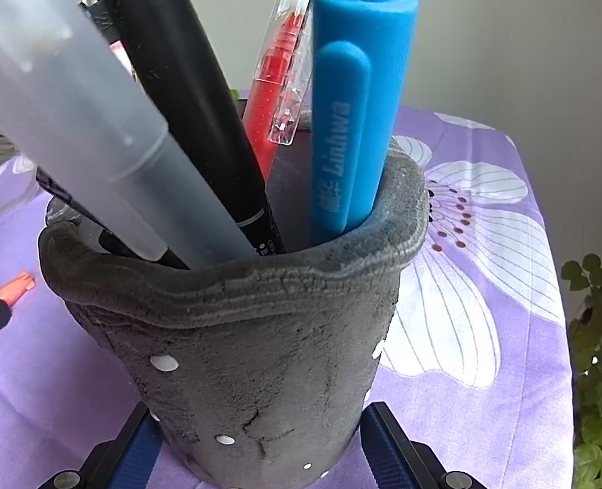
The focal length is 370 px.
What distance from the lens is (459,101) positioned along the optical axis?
0.548 metres

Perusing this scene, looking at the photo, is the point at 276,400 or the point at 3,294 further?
the point at 3,294

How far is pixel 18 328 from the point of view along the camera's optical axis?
0.505ft

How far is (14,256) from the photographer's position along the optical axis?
20.5 centimetres

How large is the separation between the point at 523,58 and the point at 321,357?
0.625m

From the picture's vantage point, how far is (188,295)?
44mm

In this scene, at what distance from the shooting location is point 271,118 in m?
0.079

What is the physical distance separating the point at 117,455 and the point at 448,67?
634mm

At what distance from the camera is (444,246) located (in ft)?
0.660

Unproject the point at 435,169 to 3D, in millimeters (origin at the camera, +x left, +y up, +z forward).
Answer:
(-106, 62, 273)

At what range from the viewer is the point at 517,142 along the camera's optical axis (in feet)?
1.787

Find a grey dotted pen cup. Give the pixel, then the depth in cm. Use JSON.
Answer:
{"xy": [259, 333], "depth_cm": 5.0}

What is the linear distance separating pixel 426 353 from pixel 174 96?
0.138 meters

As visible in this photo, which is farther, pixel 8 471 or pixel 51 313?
pixel 51 313

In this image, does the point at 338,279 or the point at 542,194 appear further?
the point at 542,194

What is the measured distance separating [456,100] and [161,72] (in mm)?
617

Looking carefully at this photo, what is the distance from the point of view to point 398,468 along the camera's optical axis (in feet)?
0.249

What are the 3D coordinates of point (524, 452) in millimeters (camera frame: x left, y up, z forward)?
(-90, -74, 107)
